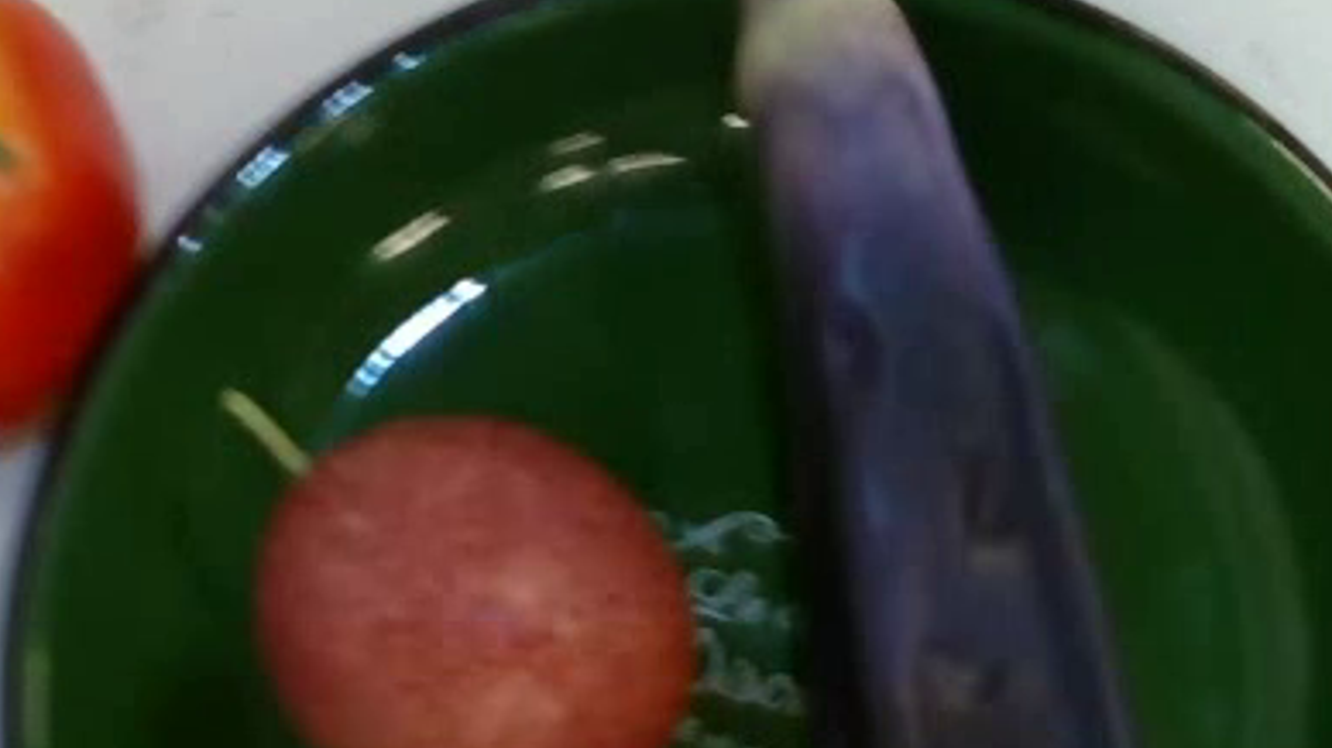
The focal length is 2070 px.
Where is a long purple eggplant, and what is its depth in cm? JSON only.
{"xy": [956, 588], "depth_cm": 29.9}
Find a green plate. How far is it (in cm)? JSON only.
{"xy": [1268, 485], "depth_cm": 33.0}
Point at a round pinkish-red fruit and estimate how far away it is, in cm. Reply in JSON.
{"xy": [475, 626], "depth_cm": 28.9}
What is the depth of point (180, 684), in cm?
34.0
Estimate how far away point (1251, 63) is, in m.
0.345
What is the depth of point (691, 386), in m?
0.345
